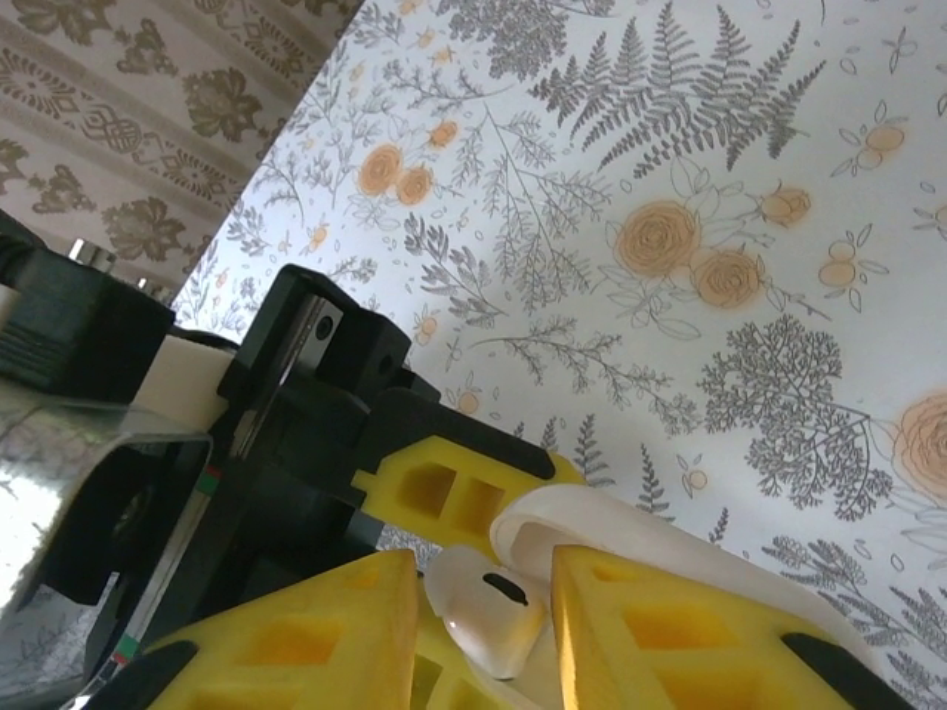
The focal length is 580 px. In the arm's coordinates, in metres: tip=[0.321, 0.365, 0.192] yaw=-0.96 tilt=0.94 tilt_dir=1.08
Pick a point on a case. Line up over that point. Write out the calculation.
Case: pixel (651, 533)
Spot straight below the gripper: (511, 574)
Error right in the image ≈ 0.026 m
Error up in the image ≈ 0.005 m
Image right, in the arm's axes = (cos(yaw), sin(yaw)) = (cos(-0.96), sin(-0.96)) = (0.574, -0.819)
Image up, in the arm's axes = (-sin(yaw), cos(yaw)) = (0.819, 0.574)
Move = error right × image right + error up × image up = 0.026 × (0.574, -0.819) + 0.005 × (0.819, 0.574) = (0.019, -0.018) m
New position = tip + move = (0.321, 0.365) + (0.019, -0.018) = (0.340, 0.347) m
Length of the move = √(0.019² + (-0.018)²) = 0.026 m
Already lined up (within 0.02 m)? 0.026 ≥ 0.02, so no
